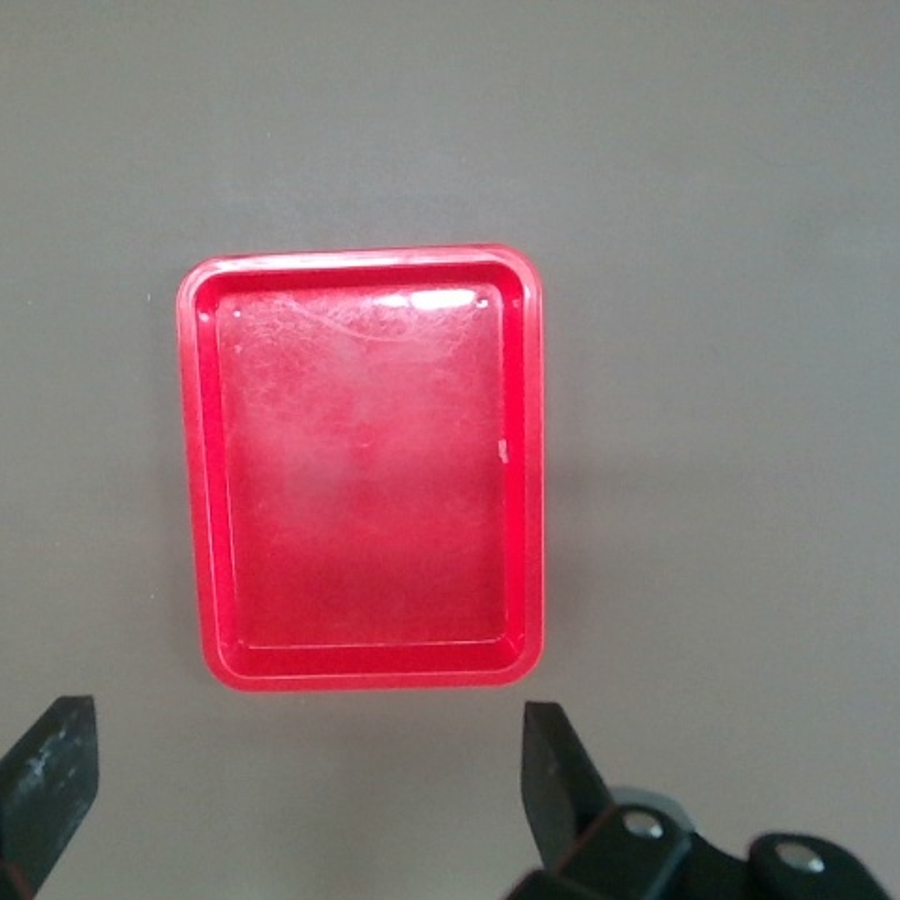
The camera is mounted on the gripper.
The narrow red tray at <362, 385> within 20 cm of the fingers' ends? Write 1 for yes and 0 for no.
0
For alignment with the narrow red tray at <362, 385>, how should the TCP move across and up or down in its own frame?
1.3 cm to the right, 6.5 cm up
